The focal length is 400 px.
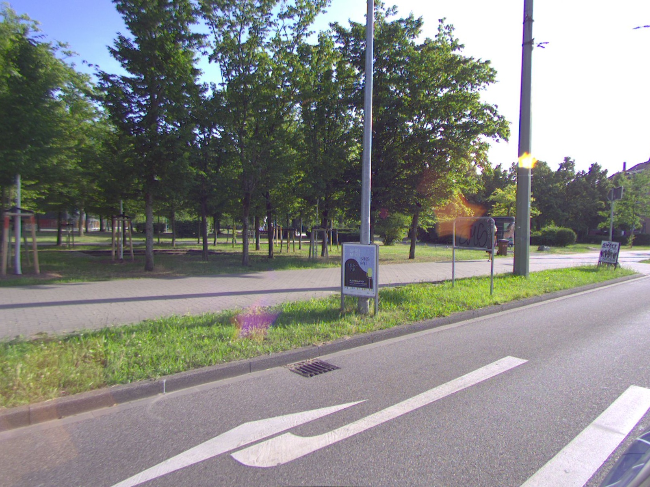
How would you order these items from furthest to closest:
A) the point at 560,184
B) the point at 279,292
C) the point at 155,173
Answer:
1. the point at 560,184
2. the point at 155,173
3. the point at 279,292

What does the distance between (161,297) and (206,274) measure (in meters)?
3.03

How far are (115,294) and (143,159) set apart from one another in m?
3.99

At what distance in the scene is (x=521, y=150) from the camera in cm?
1263

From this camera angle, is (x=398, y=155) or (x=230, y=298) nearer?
(x=230, y=298)

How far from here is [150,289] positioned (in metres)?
7.96

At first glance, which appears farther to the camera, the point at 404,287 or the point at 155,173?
the point at 155,173

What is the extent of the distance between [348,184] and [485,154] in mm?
6393

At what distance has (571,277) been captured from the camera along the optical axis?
1267cm

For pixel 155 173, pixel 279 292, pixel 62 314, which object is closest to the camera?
pixel 62 314

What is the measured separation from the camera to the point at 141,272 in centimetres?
1086

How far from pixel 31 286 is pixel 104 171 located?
3.91 meters

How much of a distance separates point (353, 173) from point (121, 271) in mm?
9257

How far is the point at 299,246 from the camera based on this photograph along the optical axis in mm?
25605

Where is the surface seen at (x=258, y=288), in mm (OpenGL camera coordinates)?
(-1420, -927, -8627)

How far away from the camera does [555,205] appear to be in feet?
198

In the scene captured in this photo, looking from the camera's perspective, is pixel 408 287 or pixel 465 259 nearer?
pixel 408 287

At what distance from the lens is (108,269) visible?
11155 mm

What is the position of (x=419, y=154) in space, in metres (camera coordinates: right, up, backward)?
(3.87, 3.50, -16.50)

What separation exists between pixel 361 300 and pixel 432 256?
13917 millimetres

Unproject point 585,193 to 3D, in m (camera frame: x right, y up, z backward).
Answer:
(40.49, 7.43, -62.55)

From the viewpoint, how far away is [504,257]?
20.5 m

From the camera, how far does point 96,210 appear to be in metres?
24.2
